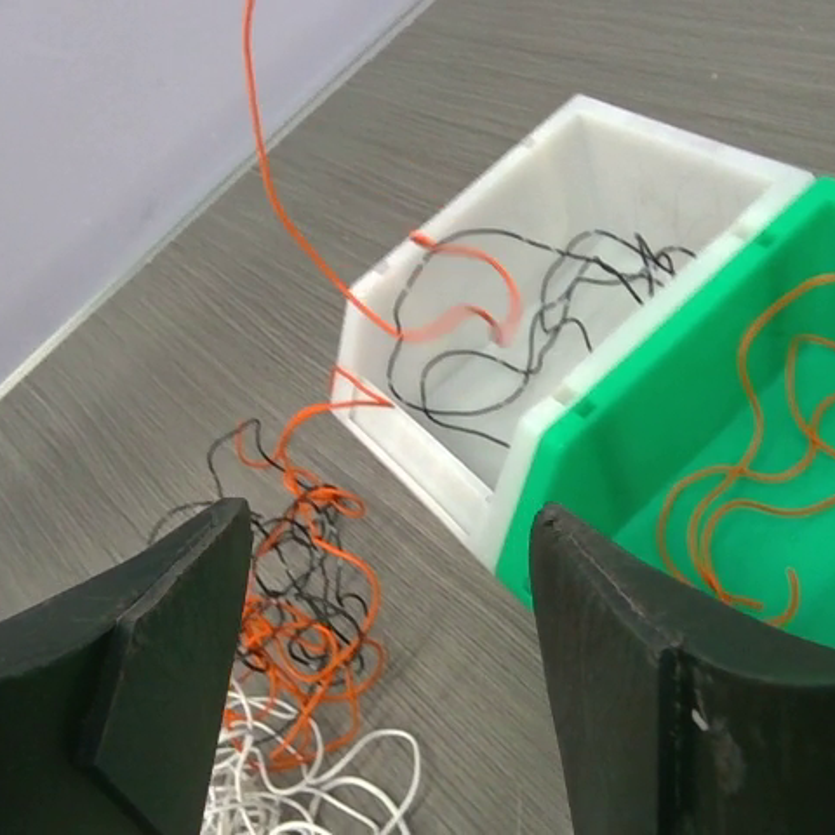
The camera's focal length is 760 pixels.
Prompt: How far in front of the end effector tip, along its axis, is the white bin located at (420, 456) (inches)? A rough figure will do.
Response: Close to 4 in.

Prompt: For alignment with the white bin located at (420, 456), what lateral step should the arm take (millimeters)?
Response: My estimate is 12 mm to the right.

